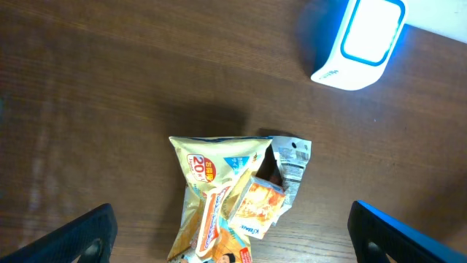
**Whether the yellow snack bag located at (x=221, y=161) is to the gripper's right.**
no

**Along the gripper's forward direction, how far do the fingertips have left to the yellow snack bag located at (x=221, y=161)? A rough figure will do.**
Estimated 17 centimeters.

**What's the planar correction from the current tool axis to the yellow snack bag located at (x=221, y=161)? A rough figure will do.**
Move the gripper 2 centimeters left and 8 centimeters down.

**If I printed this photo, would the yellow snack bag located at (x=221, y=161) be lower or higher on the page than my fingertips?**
The yellow snack bag located at (x=221, y=161) is higher in the photo.

